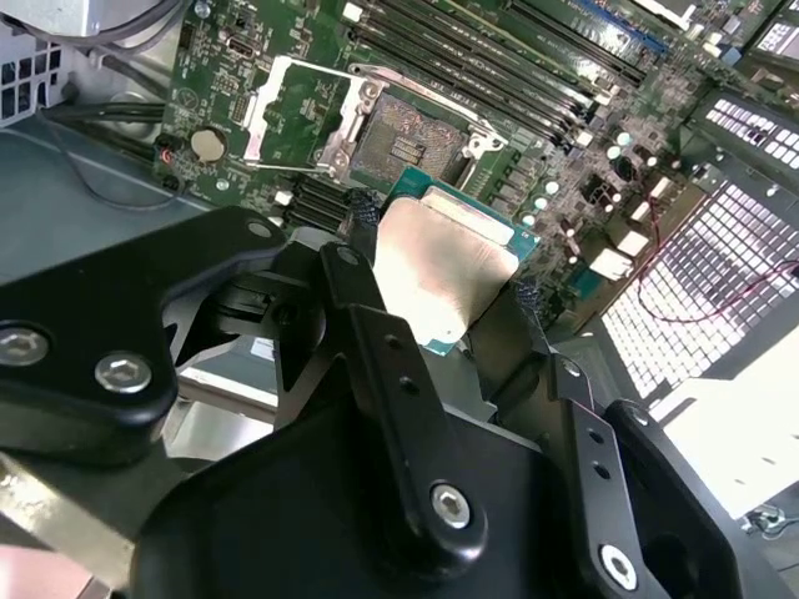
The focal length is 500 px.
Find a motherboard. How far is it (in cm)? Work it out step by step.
Pixel: (544, 109)
Edge pixels: (160, 160), (679, 160)
Size in the image = 679 - 160 = 519 px
Physical size ≈ 32.1 cm
Depth = focal length · physical size / size in the image = 500 · 32.1 / 519 = 30.9 cm
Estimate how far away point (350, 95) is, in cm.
28.2
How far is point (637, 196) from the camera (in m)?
0.31
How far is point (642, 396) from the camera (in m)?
0.28
